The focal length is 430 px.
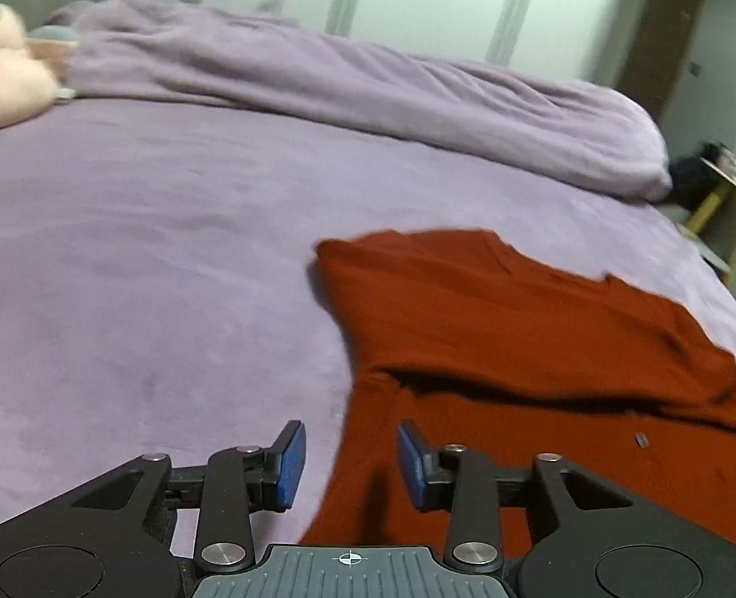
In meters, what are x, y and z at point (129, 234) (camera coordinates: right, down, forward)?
(-0.194, -0.056, 0.311)

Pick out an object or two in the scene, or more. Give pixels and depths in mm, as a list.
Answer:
- rolled purple duvet (376, 99): 670 mm
- purple bedspread (118, 269): 274 mm

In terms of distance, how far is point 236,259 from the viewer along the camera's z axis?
31.9 centimetres

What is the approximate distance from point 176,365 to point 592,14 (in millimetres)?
2397

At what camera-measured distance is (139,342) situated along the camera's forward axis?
9.06 inches

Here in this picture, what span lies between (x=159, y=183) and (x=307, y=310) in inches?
9.26

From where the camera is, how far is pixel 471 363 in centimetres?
25.2

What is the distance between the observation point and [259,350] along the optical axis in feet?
0.827

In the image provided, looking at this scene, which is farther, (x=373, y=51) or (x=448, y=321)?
(x=373, y=51)

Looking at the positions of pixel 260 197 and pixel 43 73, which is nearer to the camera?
pixel 260 197

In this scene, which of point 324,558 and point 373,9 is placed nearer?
point 324,558

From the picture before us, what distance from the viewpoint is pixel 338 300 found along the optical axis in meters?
0.295

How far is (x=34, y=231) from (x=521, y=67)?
86.09 inches

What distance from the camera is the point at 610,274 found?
1.480 ft

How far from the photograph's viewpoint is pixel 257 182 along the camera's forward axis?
435 mm

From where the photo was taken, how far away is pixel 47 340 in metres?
0.207

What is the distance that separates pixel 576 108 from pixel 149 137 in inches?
34.93

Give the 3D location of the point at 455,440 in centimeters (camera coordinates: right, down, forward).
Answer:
(4.8, 7.5, 21.8)
